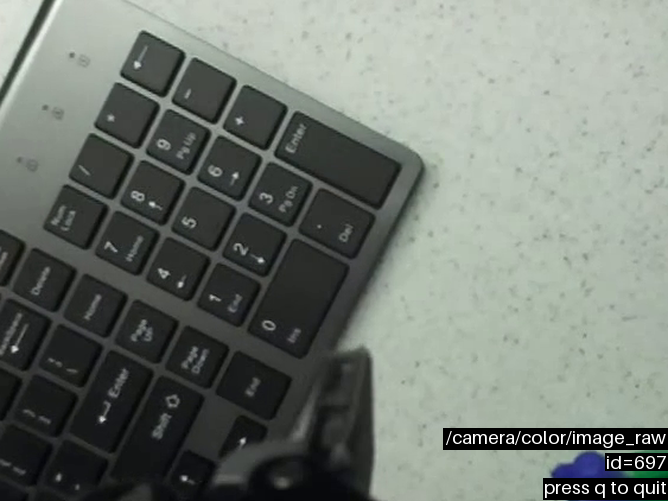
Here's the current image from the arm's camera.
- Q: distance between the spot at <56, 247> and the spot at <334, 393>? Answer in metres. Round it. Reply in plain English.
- The distance separating the spot at <56, 247> and the spot at <334, 393> is roughly 0.19 m.
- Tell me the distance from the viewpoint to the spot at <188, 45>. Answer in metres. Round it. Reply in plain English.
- The distance between the camera and the spot at <188, 45> comes out to 0.30 m.
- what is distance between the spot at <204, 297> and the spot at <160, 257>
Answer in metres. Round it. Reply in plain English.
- The 3D distance between the spot at <204, 297> and the spot at <160, 257> comes to 0.02 m.
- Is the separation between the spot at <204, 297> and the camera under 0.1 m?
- No
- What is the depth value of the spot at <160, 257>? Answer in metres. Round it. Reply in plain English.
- The range from the camera to the spot at <160, 257> is 0.30 m.
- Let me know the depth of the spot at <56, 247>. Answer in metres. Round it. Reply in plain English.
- In camera coordinates, the spot at <56, 247> has a depth of 0.30 m.
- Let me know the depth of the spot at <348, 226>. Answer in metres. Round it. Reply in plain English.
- The camera is separated from the spot at <348, 226> by 0.29 m.
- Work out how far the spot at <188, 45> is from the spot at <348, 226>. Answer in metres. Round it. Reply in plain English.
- The 3D distance between the spot at <188, 45> and the spot at <348, 226> comes to 0.08 m.
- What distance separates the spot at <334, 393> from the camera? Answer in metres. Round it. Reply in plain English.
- The spot at <334, 393> is at a depth of 0.14 m.
